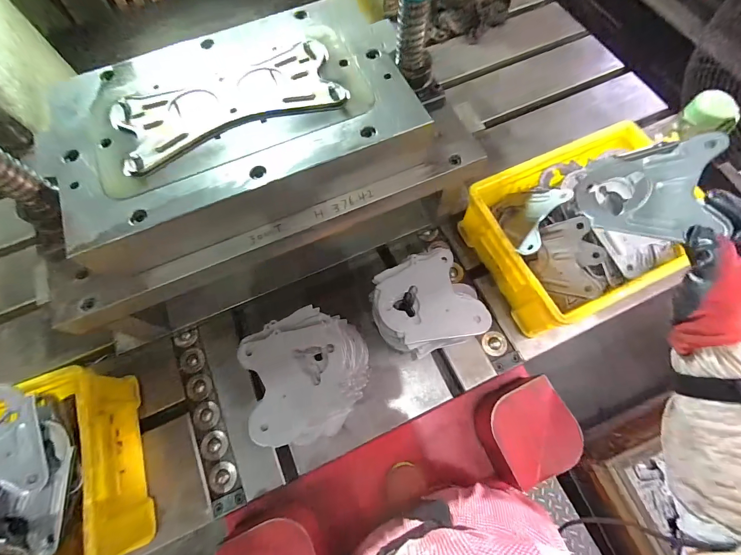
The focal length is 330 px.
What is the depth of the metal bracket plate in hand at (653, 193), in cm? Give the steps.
Edges: (586, 166), (728, 147)
Physical size ≈ 17.0 cm
Size in the image = √((728 - 586)² + (166 - 147)²) = 143 px
Distance from the camera = focal length · physical size / size in the image = 330 · 17.0 / 143 = 39.2 cm
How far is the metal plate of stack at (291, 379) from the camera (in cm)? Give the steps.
Edges: (290, 331), (290, 445)
Physical size ≈ 15.2 cm
Size in the image = 445 - 331 = 114 px
Distance from the camera = focal length · physical size / size in the image = 330 · 15.2 / 114 = 44.0 cm
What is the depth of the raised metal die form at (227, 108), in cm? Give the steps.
Edges: (122, 172), (349, 91)
Physical size ≈ 32.3 cm
Size in the image = √((349 - 122)² + (172 - 91)²) = 241 px
Distance from the camera = focal length · physical size / size in the image = 330 · 32.3 / 241 = 44.2 cm
